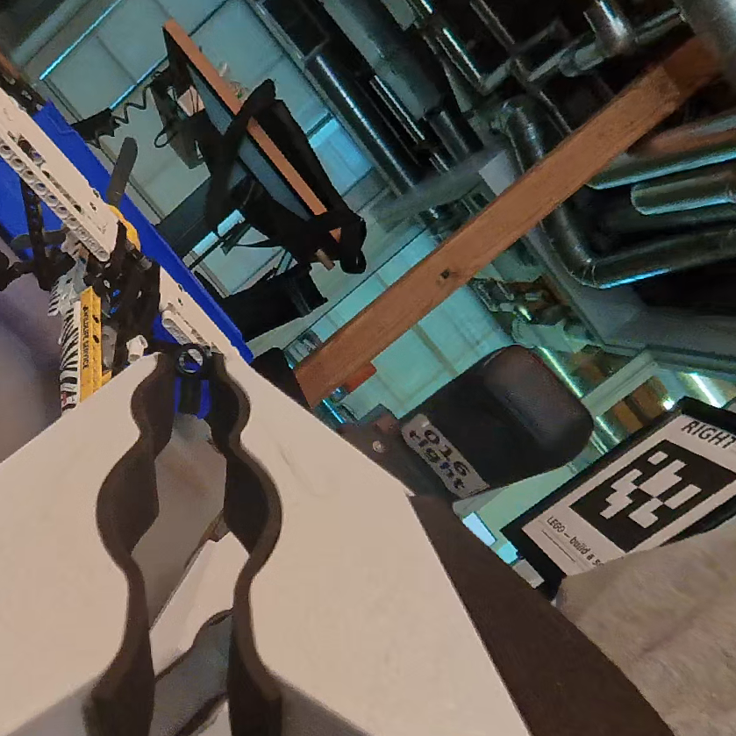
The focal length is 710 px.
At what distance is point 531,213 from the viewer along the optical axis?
3.252m

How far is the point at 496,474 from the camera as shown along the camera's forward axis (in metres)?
0.280

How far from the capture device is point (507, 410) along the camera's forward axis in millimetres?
254

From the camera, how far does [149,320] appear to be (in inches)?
14.64

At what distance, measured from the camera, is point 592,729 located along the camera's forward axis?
70mm

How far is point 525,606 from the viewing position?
8.3 cm

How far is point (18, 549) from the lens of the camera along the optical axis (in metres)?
0.077

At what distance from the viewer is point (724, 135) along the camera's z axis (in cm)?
289.0

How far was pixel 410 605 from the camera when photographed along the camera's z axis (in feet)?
0.263
